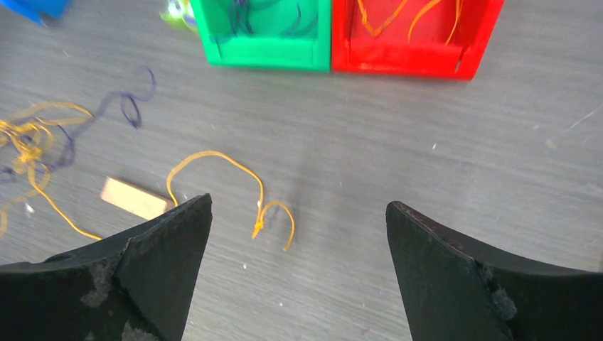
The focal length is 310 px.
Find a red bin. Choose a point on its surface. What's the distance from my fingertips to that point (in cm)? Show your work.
Where the fingertips would meet: pixel (296, 206), depth ≈ 14.9 cm
Red bin: pixel (457, 21), depth ≈ 28.4 cm
Ahead = object depth - fingertip depth = 28.4 - 14.9 = 13.5 cm
Right of the fingertips ≈ 14.7 cm
Down from the fingertips ≈ -15.7 cm
Straight-line distance = √(ahead² + right² + down²) = √(13.5² + 14.7² + (-15.7)²) = 25.4 cm
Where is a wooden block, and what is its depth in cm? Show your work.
Location: (122, 195)
Edge pixels: (132, 213), (141, 189)
Size in the image = √((141 - 132)² + (213 - 189)²) = 26 px
True size ≈ 2.6 cm
Depth = focal length · true size / size in the image = 310 · 2.6 / 26 = 31.0 cm
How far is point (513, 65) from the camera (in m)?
0.277
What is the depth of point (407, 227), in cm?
11.9
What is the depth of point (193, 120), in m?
0.328
